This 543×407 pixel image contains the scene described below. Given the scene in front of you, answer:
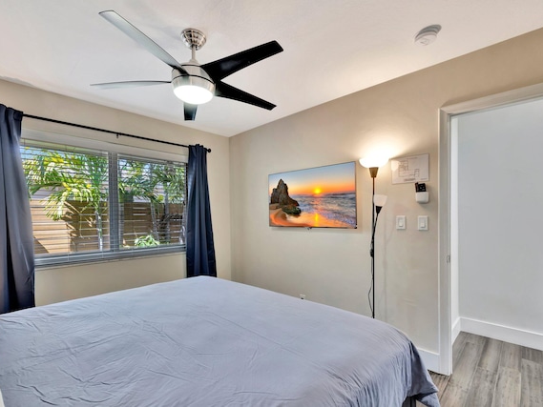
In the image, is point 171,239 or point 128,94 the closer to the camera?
point 128,94

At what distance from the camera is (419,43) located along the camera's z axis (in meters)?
1.90

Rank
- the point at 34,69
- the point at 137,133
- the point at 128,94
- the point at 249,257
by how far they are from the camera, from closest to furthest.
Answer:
1. the point at 34,69
2. the point at 128,94
3. the point at 137,133
4. the point at 249,257

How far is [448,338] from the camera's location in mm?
2185

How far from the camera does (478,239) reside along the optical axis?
3087 mm

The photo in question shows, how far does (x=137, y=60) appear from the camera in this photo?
204 centimetres

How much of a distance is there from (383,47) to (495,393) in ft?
8.63

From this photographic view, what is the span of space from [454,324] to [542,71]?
97.9 inches

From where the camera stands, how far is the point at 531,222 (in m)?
2.79

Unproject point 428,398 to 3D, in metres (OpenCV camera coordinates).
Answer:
(0.80, 1.00, 1.40)

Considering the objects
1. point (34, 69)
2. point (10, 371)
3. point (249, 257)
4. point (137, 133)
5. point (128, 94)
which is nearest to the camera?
point (10, 371)

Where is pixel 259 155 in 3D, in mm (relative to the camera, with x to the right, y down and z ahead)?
(-174, -648, 3649)

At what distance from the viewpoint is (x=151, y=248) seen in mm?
3183

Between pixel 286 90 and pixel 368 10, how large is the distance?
42.5 inches

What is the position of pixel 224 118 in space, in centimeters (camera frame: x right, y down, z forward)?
(-58, -105, 331)

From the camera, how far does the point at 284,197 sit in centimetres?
331

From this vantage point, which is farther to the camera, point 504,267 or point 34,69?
point 504,267

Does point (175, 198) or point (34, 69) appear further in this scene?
point (175, 198)

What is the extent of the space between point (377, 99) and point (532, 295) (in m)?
2.50

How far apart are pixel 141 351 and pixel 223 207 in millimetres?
2819

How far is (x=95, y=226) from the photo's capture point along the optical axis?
2.79 metres

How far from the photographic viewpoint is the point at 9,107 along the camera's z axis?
7.48 ft

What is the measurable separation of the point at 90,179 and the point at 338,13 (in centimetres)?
270
